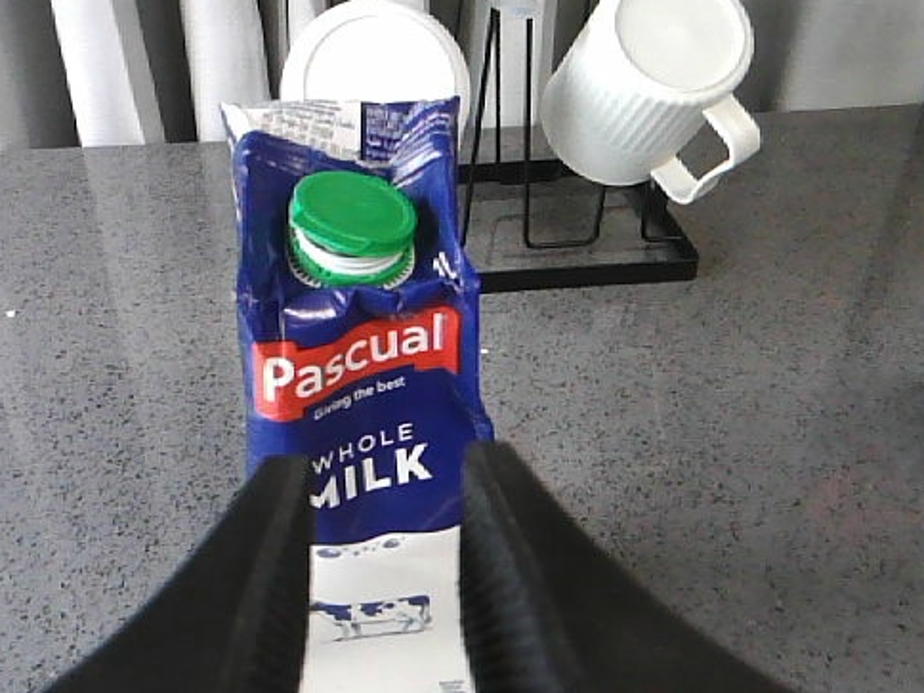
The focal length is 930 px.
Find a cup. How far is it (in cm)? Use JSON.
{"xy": [651, 69], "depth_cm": 42.8}
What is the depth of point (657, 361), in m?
0.468
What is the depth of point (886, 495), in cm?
39.6
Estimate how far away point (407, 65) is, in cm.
41.4
